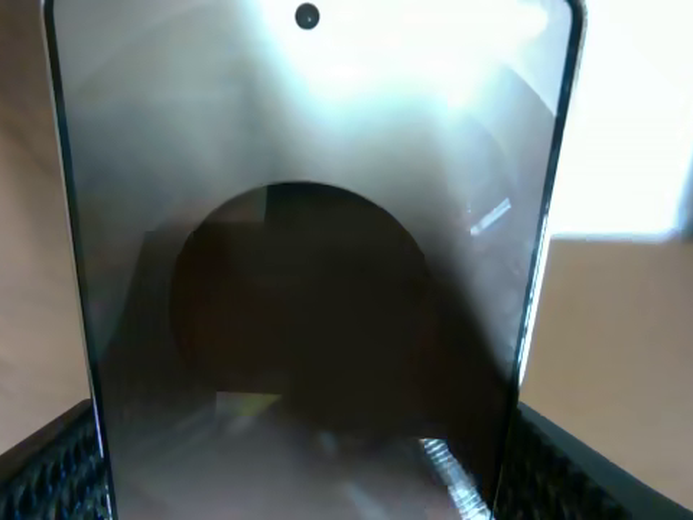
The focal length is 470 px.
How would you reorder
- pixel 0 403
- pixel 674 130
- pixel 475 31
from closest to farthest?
pixel 475 31, pixel 0 403, pixel 674 130

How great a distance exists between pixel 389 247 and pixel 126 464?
0.209 feet

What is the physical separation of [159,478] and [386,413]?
45 mm

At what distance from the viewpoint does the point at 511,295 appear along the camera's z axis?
3.28 inches

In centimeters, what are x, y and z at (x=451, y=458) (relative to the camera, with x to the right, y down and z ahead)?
(1.9, 3.7, 8.9)

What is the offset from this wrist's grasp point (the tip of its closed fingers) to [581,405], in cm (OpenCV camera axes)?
(41.0, 21.6, 73.8)

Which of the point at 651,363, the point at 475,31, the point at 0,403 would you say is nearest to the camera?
the point at 475,31

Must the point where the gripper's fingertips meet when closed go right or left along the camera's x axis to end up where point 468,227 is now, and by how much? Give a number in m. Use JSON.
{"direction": "right", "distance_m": 0.028}

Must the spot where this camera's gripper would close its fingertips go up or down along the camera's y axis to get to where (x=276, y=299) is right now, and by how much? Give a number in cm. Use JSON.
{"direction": "up", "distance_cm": 2.7}

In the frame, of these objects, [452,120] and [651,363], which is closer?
[452,120]

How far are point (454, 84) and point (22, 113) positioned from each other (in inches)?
10.87

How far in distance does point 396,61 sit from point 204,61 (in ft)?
0.10

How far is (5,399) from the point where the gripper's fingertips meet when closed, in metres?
0.26

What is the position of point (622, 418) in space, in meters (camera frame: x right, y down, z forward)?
(0.459, 0.264, 0.811)

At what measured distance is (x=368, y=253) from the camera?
0.263 ft

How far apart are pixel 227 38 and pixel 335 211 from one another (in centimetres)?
3.1

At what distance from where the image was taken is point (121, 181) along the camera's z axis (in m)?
0.07

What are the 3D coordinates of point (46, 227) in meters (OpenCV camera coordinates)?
(-0.183, -0.020, 0.272)

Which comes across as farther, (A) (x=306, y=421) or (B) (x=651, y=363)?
(B) (x=651, y=363)

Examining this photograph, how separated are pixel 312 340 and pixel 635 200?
93.9cm

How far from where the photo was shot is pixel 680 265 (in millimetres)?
876

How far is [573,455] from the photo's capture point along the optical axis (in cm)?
7.2

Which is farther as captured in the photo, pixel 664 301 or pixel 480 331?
pixel 664 301

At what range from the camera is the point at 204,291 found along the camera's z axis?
0.08 m

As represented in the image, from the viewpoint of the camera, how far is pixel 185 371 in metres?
0.08

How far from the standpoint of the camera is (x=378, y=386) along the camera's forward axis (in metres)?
0.09

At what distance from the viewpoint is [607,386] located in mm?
834
